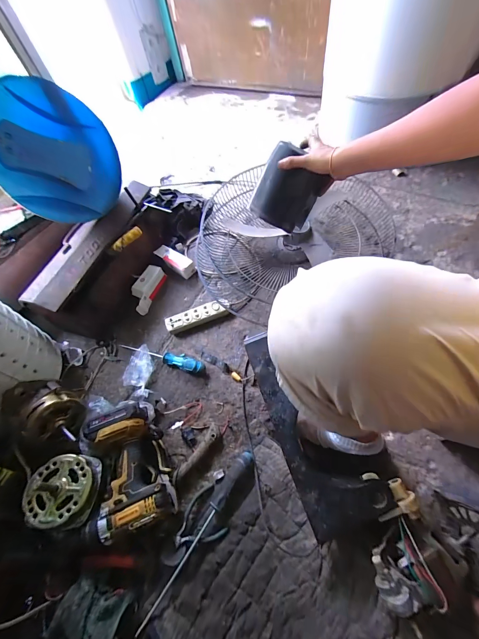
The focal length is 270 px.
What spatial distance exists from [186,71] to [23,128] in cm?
140.4

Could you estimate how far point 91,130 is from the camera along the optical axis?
27.95 inches

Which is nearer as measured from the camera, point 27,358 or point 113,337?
point 27,358

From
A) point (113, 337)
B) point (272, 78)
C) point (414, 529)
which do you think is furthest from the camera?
point (272, 78)

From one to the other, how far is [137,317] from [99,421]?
31.1cm

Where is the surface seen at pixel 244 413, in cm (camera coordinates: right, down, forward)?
(1.1, 21.3, 61.5)

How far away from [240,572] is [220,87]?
2.092 meters

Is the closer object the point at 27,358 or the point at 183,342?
the point at 27,358

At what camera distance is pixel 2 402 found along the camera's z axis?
54.3 cm

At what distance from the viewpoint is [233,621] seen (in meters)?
0.439

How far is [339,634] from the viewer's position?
16.68 inches

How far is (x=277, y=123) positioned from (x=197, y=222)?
79.1 cm

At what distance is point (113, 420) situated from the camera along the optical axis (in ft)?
1.783

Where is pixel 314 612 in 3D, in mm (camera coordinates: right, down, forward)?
(121, 472, 436)

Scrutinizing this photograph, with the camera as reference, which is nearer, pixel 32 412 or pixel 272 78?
pixel 32 412

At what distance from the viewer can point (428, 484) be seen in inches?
20.02

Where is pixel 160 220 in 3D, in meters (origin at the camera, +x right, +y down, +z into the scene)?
(-0.249, -0.310, 0.852)

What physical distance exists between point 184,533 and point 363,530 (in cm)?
31.2

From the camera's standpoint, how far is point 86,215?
0.736 m

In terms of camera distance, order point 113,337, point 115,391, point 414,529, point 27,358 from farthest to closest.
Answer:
point 113,337
point 115,391
point 27,358
point 414,529

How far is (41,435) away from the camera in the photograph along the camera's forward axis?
53.4cm

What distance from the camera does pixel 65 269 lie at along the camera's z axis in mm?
672

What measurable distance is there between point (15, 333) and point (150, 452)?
1.234ft
